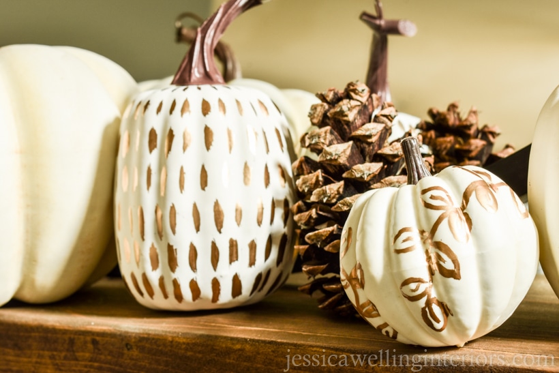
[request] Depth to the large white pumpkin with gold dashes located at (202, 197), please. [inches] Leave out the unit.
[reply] 14.9
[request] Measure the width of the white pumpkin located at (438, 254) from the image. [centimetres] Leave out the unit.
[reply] 8.7
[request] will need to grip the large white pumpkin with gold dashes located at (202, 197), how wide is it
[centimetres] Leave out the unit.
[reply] 8.8
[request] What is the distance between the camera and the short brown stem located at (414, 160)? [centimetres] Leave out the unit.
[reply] 34.1
